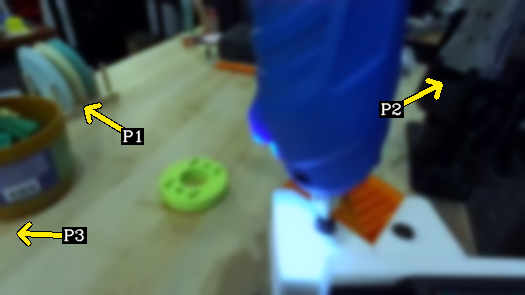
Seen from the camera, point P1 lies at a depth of 21.7 inches.
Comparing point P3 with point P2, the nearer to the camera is point P3.
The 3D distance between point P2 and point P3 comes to 21.3 inches.
